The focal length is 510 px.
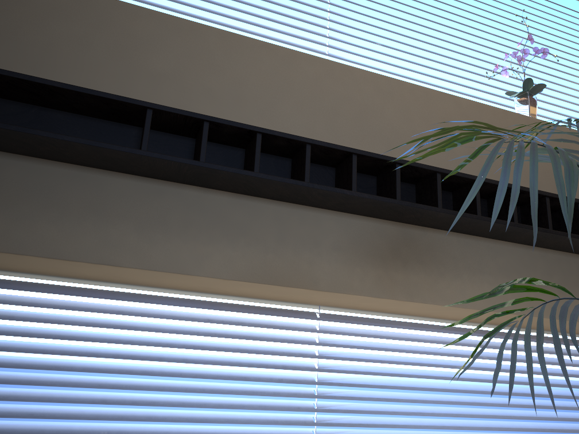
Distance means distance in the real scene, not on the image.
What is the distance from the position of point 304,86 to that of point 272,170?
0.49m

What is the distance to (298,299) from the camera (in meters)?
2.36

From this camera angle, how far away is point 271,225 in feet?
7.01

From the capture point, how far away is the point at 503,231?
2.42 meters

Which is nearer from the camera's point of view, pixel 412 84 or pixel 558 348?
pixel 558 348

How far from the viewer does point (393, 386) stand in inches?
98.7

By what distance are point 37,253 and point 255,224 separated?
82 cm

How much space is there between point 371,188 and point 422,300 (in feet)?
1.83

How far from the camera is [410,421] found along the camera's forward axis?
2.51 m

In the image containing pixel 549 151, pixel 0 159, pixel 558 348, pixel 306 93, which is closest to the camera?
pixel 549 151

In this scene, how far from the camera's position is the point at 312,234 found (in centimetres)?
219

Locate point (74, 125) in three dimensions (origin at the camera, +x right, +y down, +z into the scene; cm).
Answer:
(-81, -35, 193)

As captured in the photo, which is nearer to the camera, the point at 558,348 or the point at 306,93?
the point at 558,348

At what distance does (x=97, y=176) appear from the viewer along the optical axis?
6.35 ft

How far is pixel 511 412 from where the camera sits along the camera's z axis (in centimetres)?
274

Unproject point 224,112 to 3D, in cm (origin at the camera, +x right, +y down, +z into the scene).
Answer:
(-28, -45, 221)

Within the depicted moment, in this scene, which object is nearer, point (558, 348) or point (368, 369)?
point (558, 348)

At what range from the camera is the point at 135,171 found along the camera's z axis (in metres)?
1.95

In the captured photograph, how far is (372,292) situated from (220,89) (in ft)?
3.64

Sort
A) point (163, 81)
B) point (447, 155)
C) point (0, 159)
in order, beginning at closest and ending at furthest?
point (0, 159), point (163, 81), point (447, 155)

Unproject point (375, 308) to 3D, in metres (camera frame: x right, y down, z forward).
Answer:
(0.43, 0.45, 2.51)

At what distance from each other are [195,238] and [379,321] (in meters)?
1.12

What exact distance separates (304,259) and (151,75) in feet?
3.29
